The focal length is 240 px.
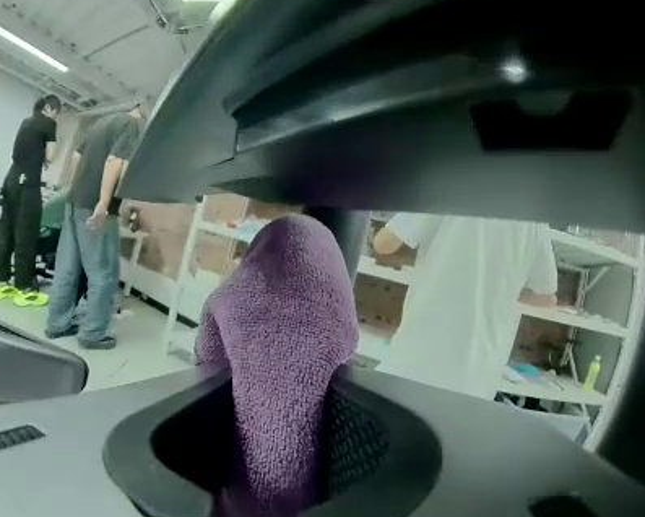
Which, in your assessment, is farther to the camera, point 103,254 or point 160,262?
point 160,262

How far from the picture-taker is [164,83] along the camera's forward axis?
2610mm

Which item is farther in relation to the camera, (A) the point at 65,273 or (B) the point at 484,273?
(A) the point at 65,273

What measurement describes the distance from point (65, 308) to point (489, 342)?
7.477 feet

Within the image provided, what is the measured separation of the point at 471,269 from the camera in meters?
0.581

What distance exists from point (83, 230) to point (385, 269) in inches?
75.62

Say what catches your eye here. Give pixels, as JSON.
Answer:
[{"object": "curved black TV", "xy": [545, 33]}, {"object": "purple cloth", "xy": [281, 308]}]

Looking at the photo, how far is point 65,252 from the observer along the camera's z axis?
1.148 meters

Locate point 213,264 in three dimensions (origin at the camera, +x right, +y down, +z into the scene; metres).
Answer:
(-1.061, 0.067, 2.253)

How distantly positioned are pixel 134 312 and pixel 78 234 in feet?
3.571

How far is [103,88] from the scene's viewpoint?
7.700ft

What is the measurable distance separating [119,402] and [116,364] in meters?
1.763

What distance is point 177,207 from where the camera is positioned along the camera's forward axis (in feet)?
7.925

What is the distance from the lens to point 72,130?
2903 millimetres

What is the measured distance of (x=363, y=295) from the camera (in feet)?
6.461

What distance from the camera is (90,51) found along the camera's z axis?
1709 millimetres

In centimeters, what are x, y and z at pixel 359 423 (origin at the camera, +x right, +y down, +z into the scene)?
(1.3, 5.2, 7.2)
